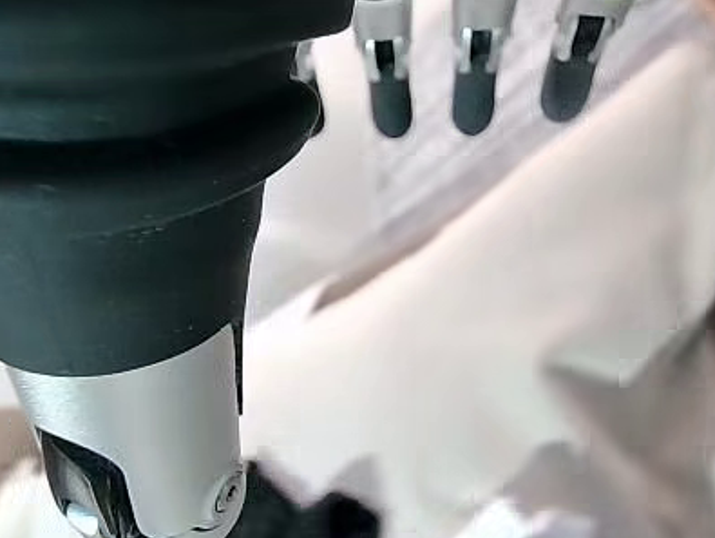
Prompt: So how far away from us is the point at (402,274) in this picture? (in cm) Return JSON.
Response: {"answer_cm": 48.3}

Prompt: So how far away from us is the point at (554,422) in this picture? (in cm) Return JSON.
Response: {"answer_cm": 34.9}

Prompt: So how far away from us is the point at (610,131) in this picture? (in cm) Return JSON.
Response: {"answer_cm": 43.7}

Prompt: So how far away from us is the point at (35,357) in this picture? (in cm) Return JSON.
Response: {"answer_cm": 6.3}

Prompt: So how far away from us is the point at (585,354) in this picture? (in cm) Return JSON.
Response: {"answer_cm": 36.2}

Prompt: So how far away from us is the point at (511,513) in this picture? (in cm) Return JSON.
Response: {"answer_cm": 33.7}

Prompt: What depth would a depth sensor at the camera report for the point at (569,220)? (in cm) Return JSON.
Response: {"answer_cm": 40.7}

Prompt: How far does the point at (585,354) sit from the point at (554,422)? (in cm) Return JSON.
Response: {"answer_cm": 5.0}

